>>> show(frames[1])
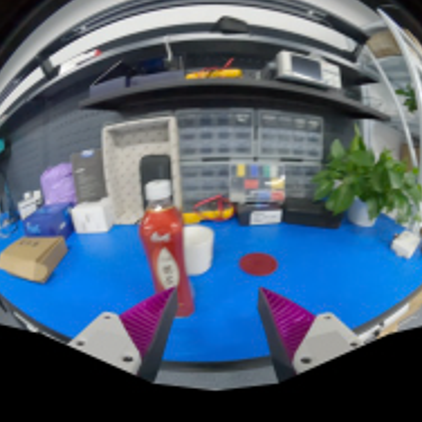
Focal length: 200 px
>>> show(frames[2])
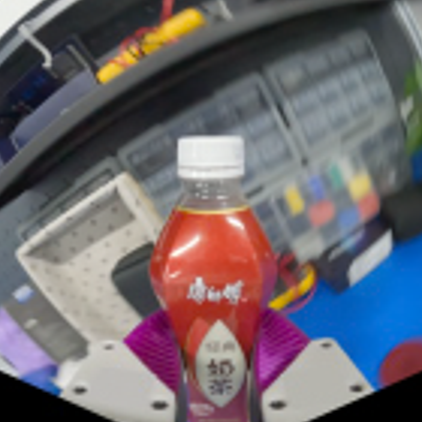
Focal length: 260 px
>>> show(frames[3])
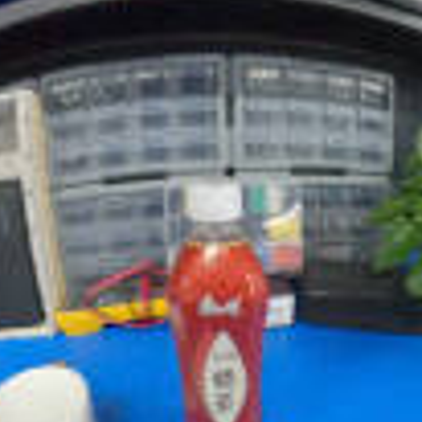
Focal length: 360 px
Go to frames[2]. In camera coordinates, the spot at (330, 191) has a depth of 44 centimeters.
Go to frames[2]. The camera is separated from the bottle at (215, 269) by 9 centimeters.
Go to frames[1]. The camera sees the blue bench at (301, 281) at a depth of 37 centimeters.
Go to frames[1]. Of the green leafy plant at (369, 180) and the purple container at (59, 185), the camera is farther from the purple container.
